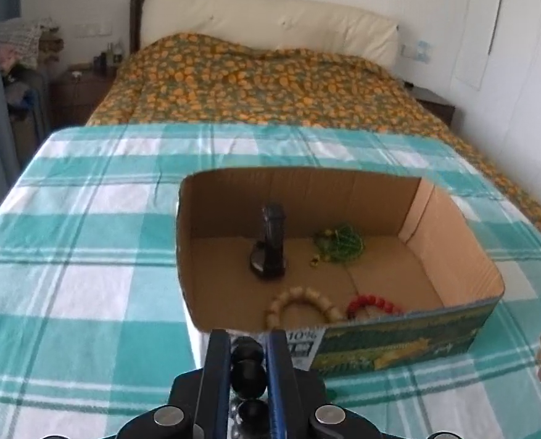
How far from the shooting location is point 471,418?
0.922ft

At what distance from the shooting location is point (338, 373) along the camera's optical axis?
0.305 m

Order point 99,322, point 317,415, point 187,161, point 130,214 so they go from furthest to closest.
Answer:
point 187,161 → point 130,214 → point 99,322 → point 317,415

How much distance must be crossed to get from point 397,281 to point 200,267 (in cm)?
22.4

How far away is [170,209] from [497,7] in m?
2.799

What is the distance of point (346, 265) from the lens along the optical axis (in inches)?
17.01

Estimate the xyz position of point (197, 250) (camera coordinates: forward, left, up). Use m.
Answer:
(0.418, 0.081, -0.034)

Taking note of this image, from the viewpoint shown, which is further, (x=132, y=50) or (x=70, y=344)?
(x=132, y=50)

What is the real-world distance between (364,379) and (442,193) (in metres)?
0.235

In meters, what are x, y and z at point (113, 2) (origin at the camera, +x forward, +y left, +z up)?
(1.993, 0.962, 1.406)

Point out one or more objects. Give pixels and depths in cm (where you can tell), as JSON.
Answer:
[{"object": "green necklace", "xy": [337, 240]}, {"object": "black watch", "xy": [270, 243], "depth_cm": 37.4}, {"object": "tan bracelet", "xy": [297, 296]}, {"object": "red bracelet", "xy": [376, 303]}, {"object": "open cardboard box", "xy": [469, 237], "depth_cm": 37.0}, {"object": "orange flowered cover", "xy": [279, 83], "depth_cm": 199.1}]

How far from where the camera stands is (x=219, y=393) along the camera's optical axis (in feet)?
0.271

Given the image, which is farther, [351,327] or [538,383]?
[538,383]

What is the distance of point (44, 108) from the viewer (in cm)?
198.6

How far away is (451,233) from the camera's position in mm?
402

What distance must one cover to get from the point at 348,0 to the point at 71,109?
1.965m

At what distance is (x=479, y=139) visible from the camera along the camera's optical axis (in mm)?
2451

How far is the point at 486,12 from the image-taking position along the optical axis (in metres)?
2.175
